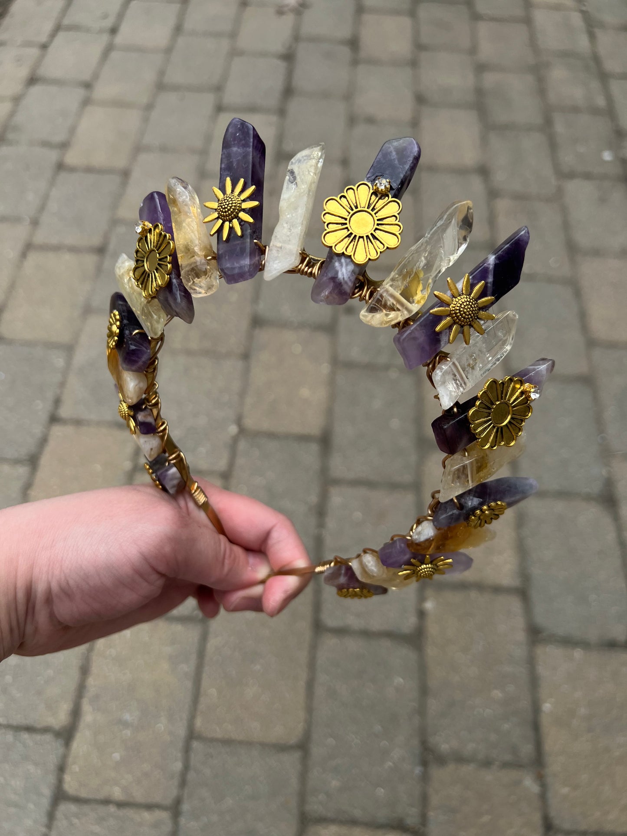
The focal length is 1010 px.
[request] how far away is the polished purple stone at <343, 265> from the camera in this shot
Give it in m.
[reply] 0.334 metres, roughly.
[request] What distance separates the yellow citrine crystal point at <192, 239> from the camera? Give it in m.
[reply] Looks like 0.352 metres.
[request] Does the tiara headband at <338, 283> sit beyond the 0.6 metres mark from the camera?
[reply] No
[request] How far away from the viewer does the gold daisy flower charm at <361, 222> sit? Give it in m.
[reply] Depth: 0.330 metres.
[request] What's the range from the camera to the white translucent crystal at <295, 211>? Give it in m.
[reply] About 0.347 metres from the camera.
